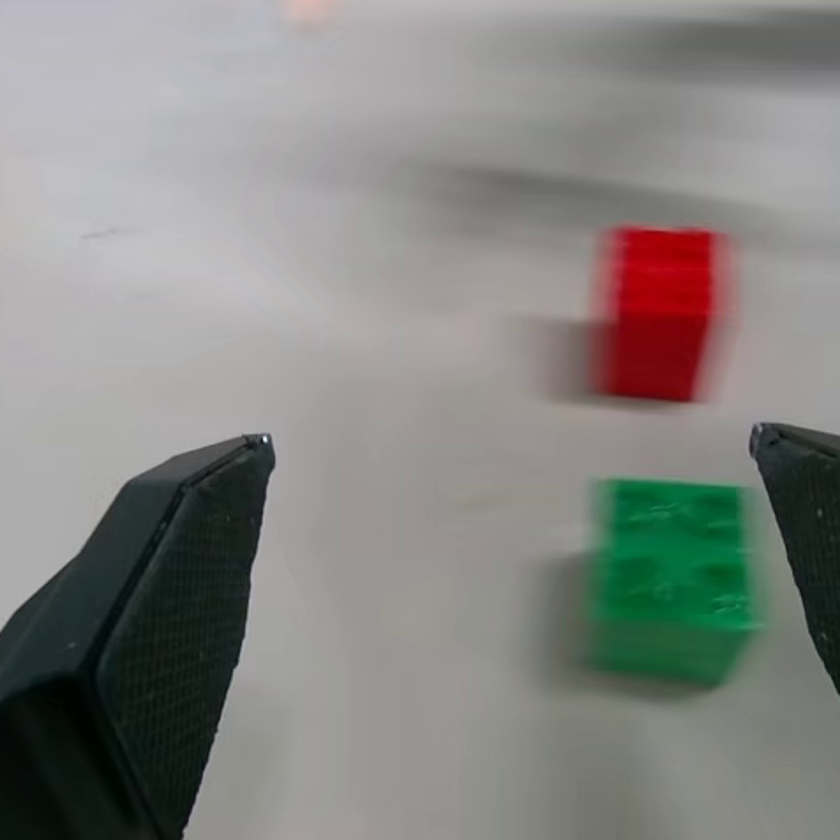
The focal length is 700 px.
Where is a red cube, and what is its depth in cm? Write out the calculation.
Position in the image: (659, 297)
Edges: (603, 306), (712, 319)
Span in the image = sqrt((712 - 603)^2 + (319 - 306)^2) = 110 px
Physical span ≈ 3.0 cm
Depth = focal length * physical span / span in the image = 700 * 3.0 / 110 = 19.1 cm
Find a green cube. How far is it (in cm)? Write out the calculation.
Position in the image: (671, 592)
Edges: (591, 576), (749, 587)
Span in the image = sqrt((749 - 591)^2 + (587 - 576)^2) = 158 px
Physical span ≈ 3.2 cm
Depth = focal length * physical span / span in the image = 700 * 3.2 / 158 = 14.2 cm
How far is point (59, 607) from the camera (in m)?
0.061
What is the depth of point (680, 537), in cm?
15.0
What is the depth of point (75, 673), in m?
0.056
